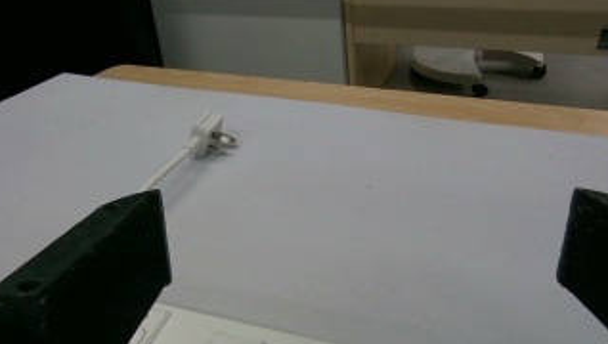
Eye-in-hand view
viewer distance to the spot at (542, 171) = 1.1 ft
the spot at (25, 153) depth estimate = 1.5 ft
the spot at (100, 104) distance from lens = 1.8 ft
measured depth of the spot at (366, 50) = 5.2 ft
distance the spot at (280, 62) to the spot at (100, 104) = 3.7 ft
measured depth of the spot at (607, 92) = 5.1 ft
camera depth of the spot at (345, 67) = 5.0 ft
